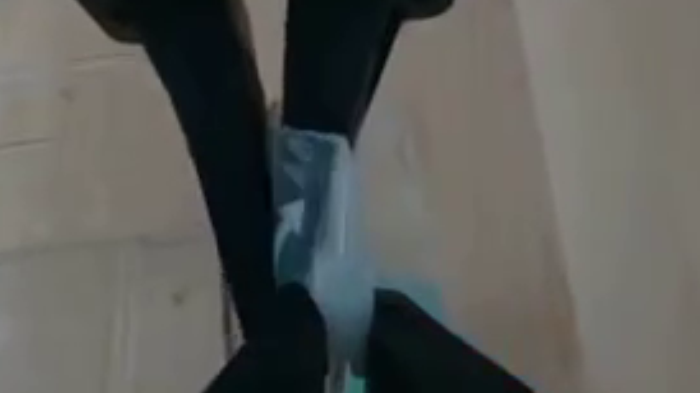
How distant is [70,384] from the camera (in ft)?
1.027

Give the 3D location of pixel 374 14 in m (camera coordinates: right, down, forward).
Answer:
(0.004, -0.029, 0.133)

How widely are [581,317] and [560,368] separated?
0.066 feet

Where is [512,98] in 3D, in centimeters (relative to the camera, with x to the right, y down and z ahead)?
(6.5, -4.0, 34.5)

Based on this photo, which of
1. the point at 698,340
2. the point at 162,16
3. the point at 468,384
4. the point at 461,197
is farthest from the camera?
the point at 461,197

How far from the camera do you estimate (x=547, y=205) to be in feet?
1.065

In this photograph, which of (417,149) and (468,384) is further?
(417,149)

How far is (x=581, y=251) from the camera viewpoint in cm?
31.5

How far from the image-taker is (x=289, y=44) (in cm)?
13.3

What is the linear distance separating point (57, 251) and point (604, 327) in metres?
0.215

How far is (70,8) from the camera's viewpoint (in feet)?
1.278

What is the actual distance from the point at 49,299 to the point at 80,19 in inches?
5.54

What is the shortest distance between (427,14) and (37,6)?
0.936ft

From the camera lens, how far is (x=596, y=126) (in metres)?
0.336

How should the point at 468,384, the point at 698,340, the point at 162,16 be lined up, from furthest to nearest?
the point at 698,340 → the point at 162,16 → the point at 468,384

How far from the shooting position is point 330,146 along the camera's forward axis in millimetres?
132

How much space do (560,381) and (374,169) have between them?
0.106 metres

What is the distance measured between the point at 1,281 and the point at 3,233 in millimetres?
22

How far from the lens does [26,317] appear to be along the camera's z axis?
0.326m

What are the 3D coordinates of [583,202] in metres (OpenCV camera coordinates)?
(0.087, 0.002, 0.323)

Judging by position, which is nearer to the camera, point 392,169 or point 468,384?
point 468,384

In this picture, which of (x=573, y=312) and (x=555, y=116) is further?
(x=555, y=116)

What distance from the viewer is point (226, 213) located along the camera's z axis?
13.5 centimetres
